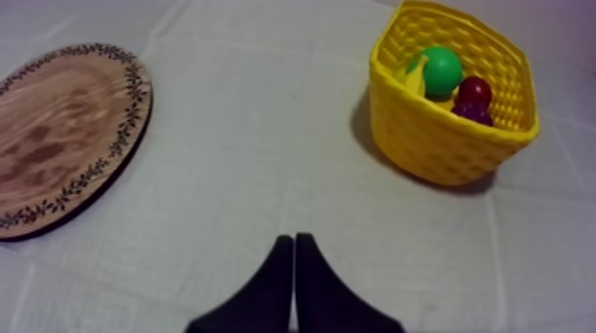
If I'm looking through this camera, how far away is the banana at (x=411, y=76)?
Approximately 15.0 inches.
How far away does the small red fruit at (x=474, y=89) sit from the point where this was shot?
Approximately 15.2 inches.
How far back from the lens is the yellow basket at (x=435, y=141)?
Close to 11.2 inches.
